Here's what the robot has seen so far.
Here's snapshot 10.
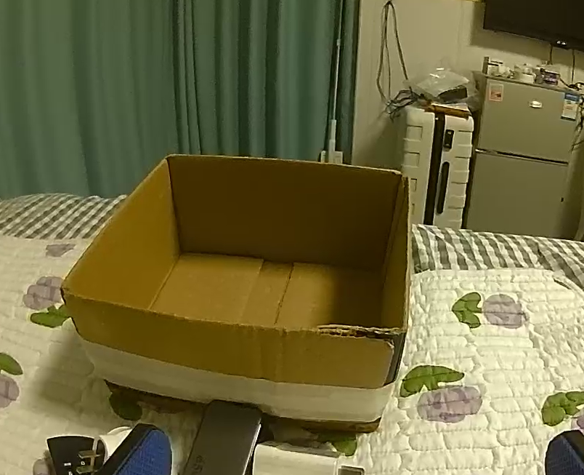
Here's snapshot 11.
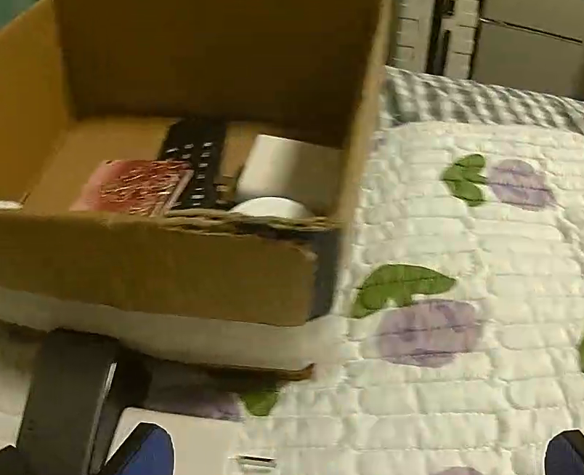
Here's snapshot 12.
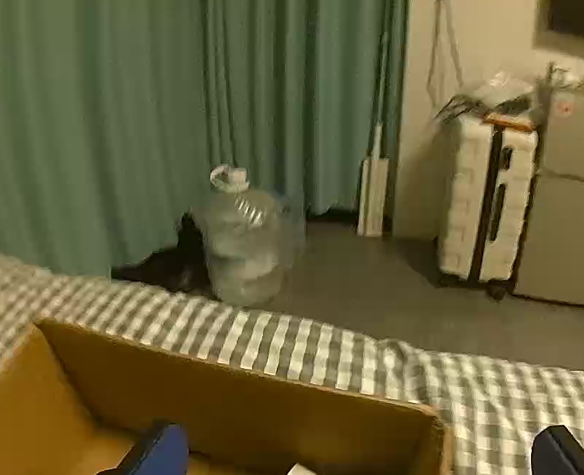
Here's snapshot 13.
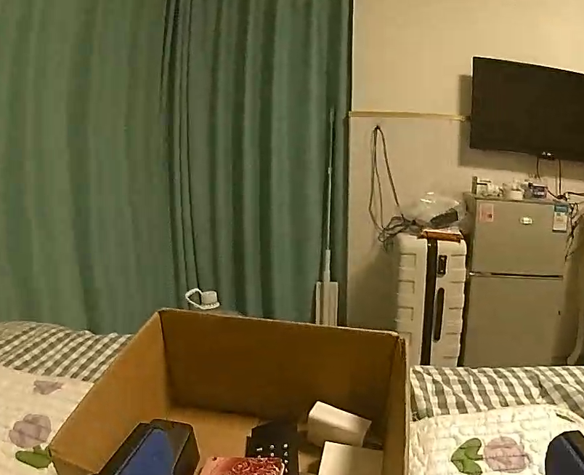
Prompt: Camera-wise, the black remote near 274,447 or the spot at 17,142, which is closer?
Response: the black remote near 274,447

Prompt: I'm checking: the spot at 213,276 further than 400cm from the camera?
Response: no

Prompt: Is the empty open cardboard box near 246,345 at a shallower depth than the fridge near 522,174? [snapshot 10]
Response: yes

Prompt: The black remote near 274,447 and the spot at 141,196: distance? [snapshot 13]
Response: 189.2cm

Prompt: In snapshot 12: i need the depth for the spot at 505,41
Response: 154.2cm

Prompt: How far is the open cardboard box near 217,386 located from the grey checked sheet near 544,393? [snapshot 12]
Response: 25.6cm

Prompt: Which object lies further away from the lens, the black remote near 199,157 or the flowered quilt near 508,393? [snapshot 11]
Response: the black remote

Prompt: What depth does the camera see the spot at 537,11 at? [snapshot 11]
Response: 127.6cm

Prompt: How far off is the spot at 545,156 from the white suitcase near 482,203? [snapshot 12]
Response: 28.0cm

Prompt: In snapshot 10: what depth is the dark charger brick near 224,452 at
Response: 26.0cm

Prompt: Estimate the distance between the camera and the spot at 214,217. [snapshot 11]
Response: 11.3cm

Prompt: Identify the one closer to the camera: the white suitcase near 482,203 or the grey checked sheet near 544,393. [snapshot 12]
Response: the grey checked sheet

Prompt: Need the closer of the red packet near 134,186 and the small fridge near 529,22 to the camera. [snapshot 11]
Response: the red packet

